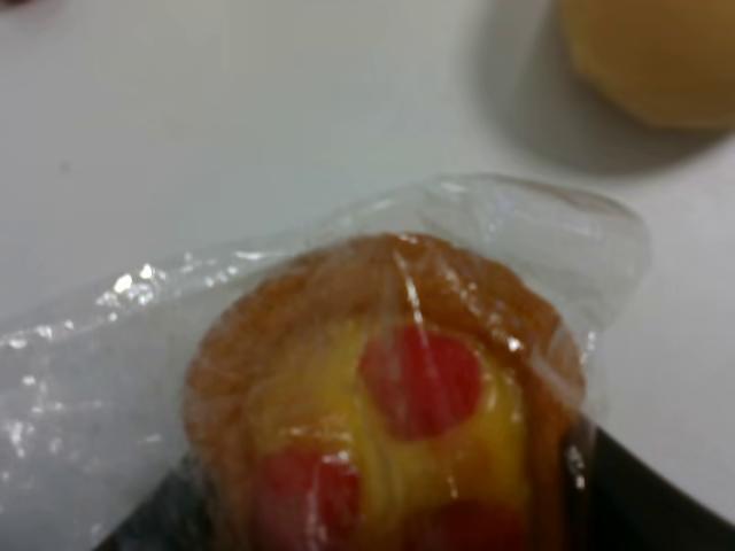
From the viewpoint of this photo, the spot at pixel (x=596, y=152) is 16.7 centimeters away.
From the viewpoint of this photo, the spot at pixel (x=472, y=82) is 17.2 centimeters away.
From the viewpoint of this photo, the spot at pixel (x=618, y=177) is 16.6 centimeters away.
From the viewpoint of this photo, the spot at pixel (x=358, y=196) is 16.7 centimeters away.
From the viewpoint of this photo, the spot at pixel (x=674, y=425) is 15.5 centimeters away.
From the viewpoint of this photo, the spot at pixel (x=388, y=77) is 17.3 centimeters away.
